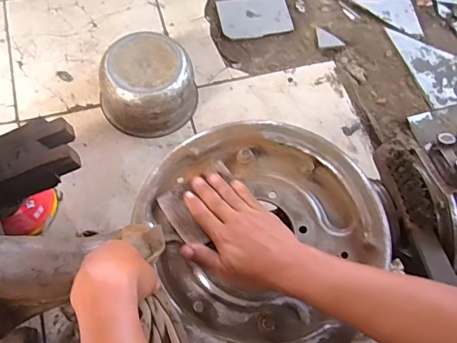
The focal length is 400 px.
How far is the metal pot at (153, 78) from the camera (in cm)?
92.7
